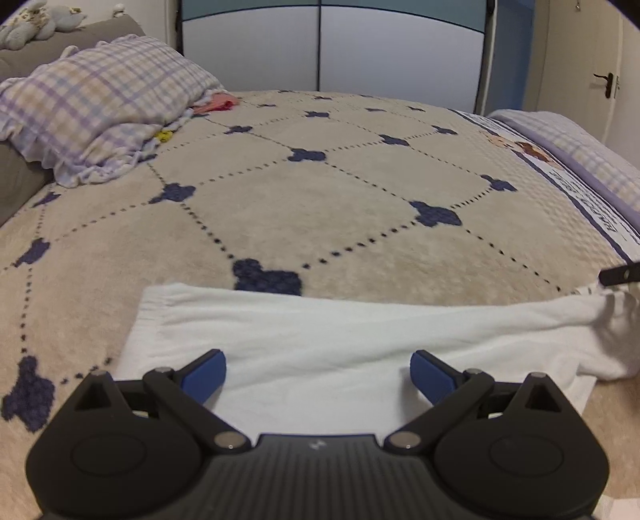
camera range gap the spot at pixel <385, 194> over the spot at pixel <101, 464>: 29 centimetres
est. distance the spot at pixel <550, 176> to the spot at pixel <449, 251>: 50 centimetres
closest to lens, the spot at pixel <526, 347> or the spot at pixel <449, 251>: the spot at pixel <526, 347>
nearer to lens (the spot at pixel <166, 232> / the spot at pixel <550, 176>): the spot at pixel <166, 232>
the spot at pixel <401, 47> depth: 111 centimetres
